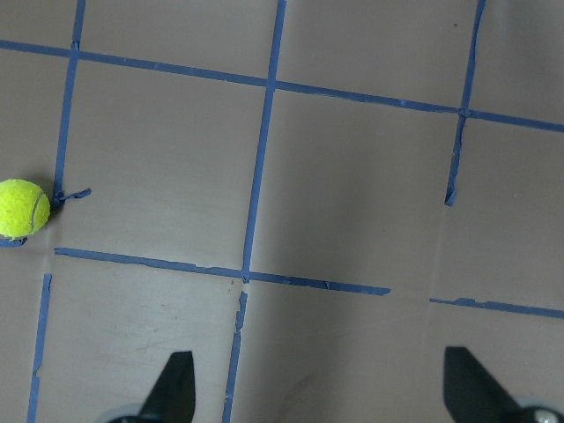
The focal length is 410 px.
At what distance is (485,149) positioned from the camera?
51.8 centimetres

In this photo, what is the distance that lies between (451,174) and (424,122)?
0.248 feet

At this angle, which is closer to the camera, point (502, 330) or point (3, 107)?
point (3, 107)

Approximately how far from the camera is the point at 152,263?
0.507 m

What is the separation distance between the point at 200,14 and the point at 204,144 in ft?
0.519

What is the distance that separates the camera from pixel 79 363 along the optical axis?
0.509 meters

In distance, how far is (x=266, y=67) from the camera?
50.2 cm

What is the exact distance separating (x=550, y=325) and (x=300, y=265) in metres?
0.339

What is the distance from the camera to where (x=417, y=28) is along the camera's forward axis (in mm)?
507

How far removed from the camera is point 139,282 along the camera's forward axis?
0.507 m

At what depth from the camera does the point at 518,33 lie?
51.3 cm

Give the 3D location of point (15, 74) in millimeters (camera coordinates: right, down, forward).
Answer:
(-327, -165, 489)

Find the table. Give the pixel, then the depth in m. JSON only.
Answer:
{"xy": [325, 388], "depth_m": 0.523}

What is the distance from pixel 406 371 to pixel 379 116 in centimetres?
32.8

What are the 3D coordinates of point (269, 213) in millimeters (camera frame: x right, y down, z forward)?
(-21, 4, 510)

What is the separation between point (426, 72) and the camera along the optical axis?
51.0cm
